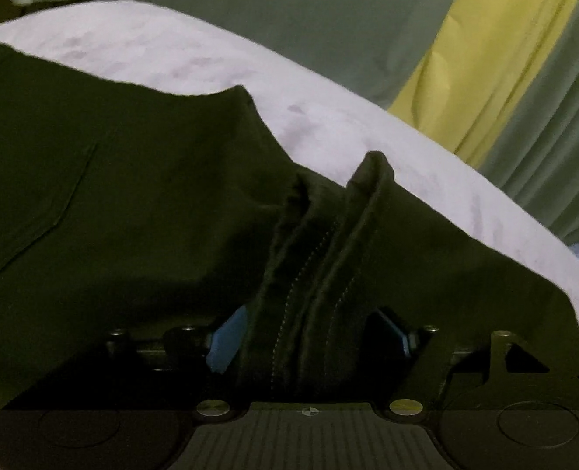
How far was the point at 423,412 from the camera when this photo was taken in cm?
5.7

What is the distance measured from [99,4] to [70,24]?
134mm

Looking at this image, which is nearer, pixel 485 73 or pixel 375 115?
pixel 375 115

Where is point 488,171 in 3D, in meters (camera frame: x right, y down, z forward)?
(0.691, -0.225, 0.973)

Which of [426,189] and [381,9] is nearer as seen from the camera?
[426,189]

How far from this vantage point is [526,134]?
0.831m

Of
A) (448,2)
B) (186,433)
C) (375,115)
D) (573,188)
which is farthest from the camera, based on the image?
(573,188)

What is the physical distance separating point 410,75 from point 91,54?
2.773ft

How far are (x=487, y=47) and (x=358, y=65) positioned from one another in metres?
0.406

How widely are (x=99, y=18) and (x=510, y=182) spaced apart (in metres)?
1.262

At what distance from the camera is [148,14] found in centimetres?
39.7

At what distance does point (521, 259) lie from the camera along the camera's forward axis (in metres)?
0.299

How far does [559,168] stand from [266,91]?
1.153m

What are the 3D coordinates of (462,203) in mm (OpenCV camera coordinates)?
(189, -35, 321)

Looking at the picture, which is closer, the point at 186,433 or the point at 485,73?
the point at 186,433

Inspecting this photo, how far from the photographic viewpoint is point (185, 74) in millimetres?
297

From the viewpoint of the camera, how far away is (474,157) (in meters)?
0.957

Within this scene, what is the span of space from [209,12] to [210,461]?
4.443ft

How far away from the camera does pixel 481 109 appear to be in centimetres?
79.3

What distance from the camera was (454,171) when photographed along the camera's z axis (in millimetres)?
371

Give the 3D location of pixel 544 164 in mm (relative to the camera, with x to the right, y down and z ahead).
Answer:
(922, -259, 899)

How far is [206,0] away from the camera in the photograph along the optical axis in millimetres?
990

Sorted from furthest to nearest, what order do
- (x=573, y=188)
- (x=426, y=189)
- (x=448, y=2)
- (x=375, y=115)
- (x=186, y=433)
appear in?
(x=573, y=188) > (x=448, y=2) > (x=375, y=115) > (x=426, y=189) > (x=186, y=433)
